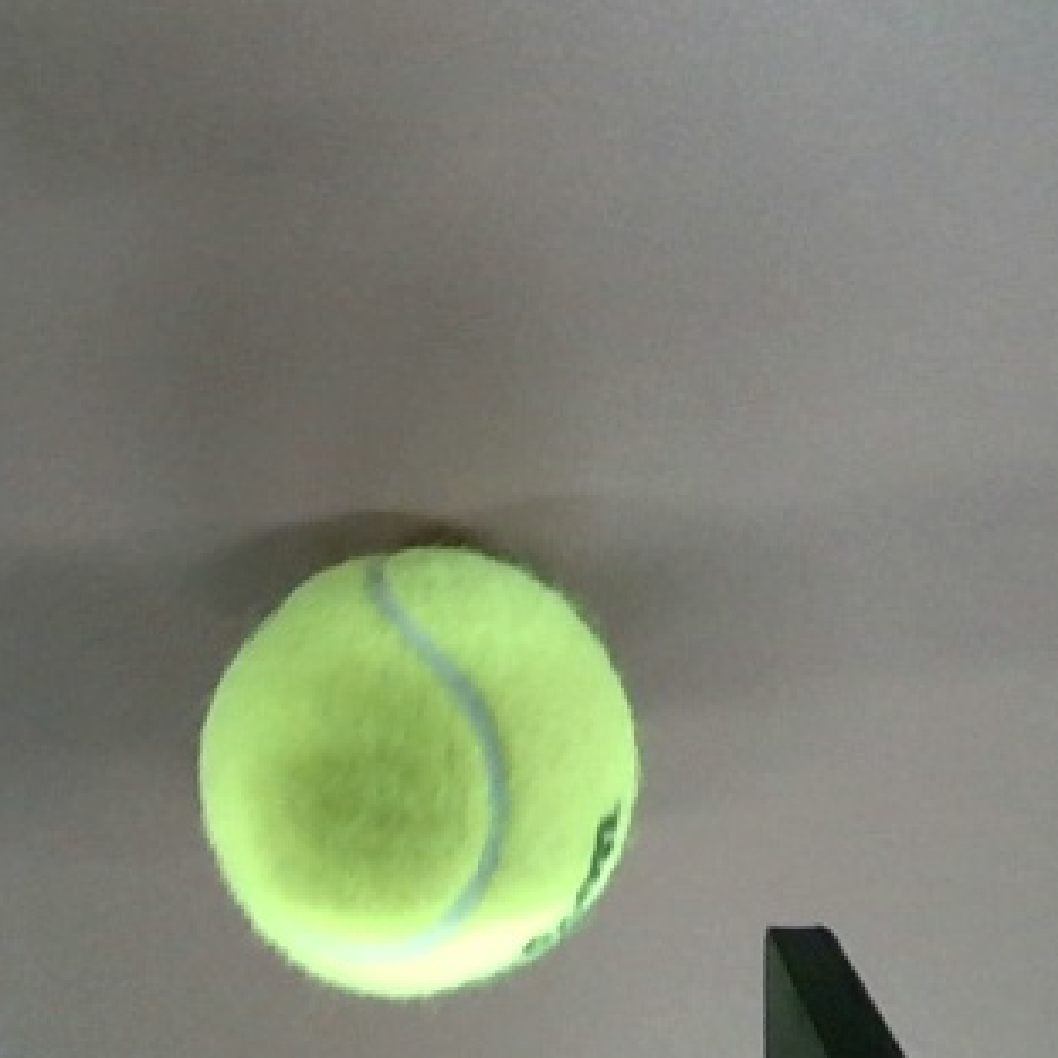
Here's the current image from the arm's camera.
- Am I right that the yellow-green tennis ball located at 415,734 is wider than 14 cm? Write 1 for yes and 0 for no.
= 0
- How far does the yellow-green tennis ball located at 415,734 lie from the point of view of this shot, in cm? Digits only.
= 18.0
